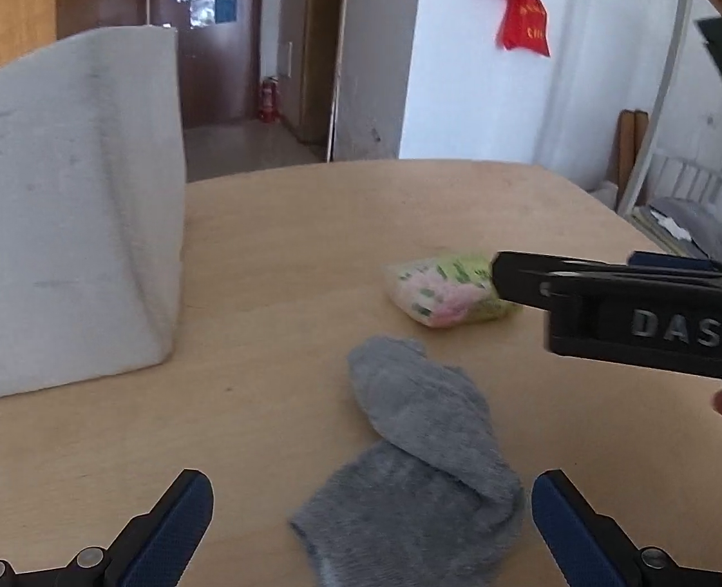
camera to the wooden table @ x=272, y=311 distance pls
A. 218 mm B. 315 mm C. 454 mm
A. 218 mm
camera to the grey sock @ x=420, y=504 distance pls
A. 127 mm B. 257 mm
A. 127 mm
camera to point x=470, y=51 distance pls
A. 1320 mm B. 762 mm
A. 1320 mm
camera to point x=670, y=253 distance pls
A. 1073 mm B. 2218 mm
A. 1073 mm
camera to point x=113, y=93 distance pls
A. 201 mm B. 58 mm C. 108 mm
C. 108 mm
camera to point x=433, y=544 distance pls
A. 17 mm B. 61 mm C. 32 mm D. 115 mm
D. 115 mm
